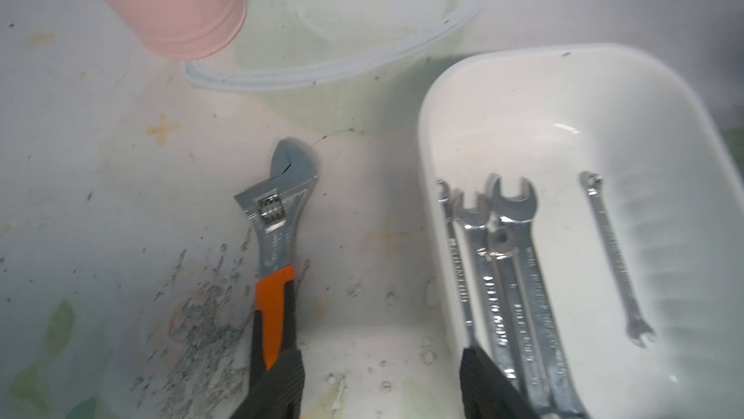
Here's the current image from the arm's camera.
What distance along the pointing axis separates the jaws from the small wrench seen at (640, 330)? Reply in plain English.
Close to 69 millimetres.
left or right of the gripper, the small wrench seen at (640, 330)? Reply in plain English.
The answer is right.
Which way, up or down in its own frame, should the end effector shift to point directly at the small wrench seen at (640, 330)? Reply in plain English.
It's down.
